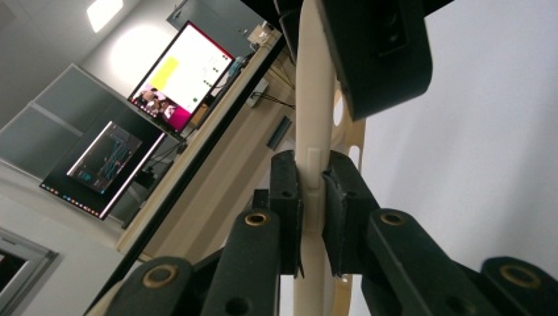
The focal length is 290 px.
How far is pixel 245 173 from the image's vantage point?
5.103ft

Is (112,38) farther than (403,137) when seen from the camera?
Yes

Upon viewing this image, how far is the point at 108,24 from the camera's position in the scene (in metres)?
3.366

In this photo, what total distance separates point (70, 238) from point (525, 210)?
145.1cm

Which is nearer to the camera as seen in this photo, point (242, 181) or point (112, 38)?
point (242, 181)

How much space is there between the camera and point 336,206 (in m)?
0.083

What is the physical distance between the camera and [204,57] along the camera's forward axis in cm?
176.0

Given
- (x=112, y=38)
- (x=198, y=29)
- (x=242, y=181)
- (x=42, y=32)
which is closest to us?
(x=242, y=181)

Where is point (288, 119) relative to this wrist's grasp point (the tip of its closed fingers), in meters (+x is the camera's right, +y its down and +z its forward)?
(0.042, -0.232, 1.551)

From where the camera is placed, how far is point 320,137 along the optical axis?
0.297 ft

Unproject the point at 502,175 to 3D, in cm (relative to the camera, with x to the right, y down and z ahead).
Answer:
(16.3, 1.3, 20.7)

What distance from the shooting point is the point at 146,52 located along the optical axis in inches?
138.75

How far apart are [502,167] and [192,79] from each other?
5.795 feet

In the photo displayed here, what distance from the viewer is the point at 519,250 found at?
0.172 m

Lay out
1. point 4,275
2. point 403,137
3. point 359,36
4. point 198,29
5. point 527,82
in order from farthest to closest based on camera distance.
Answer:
point 198,29 → point 4,275 → point 403,137 → point 527,82 → point 359,36

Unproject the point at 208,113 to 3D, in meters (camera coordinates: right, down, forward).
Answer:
(-0.406, -0.249, 1.624)

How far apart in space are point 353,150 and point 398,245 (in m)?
0.082

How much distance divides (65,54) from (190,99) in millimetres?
2358

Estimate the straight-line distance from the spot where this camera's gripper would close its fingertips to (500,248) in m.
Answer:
0.156

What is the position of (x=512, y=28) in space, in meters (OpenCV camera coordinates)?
(0.237, -0.132, 0.289)

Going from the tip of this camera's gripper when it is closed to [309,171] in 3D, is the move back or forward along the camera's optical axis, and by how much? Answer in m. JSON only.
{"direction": "back", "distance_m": 0.018}

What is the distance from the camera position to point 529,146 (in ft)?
0.671

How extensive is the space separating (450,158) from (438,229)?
0.231 feet

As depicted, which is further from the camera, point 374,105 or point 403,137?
point 403,137

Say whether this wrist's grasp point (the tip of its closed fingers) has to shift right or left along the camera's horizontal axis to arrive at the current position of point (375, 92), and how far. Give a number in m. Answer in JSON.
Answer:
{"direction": "right", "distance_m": 0.017}

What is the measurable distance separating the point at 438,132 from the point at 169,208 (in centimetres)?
99.6

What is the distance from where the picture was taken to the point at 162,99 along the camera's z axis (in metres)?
1.715
